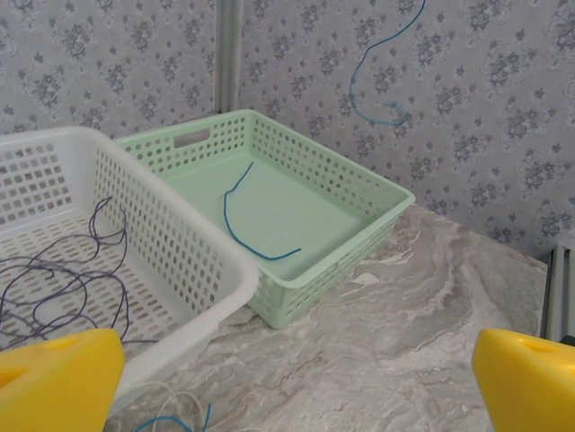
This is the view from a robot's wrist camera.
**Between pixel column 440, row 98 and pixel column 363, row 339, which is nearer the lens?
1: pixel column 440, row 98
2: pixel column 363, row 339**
2

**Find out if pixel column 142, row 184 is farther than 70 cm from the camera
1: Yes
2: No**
2

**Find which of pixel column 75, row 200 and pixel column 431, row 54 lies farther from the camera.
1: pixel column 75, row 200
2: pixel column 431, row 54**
2

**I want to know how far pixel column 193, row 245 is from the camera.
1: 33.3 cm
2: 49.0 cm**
1

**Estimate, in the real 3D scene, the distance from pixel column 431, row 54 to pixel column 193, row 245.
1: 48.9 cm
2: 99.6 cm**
1

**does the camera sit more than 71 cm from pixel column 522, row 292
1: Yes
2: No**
2

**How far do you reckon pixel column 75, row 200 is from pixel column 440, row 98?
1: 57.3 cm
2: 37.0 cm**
1

